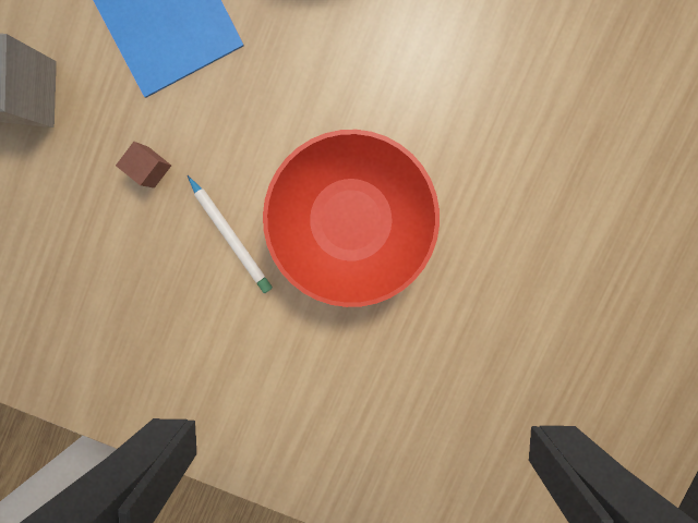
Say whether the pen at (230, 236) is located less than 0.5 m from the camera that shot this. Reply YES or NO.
YES
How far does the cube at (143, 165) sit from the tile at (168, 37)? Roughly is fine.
0.09 m
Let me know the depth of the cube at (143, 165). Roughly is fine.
0.29 m
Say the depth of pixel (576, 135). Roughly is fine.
0.31 m
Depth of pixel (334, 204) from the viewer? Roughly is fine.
0.31 m
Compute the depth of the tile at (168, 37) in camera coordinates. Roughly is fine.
0.30 m
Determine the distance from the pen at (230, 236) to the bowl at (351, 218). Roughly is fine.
0.09 m
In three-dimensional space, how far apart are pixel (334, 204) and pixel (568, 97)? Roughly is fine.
0.19 m
